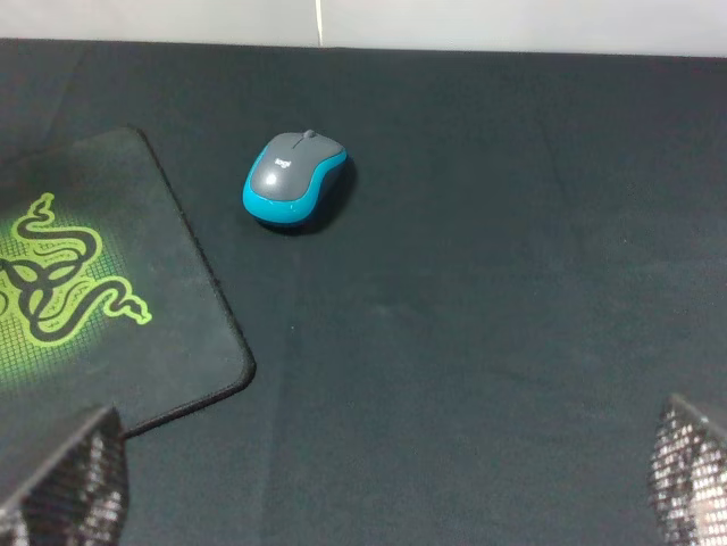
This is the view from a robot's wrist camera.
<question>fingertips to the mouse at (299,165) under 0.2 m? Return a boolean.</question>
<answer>False</answer>
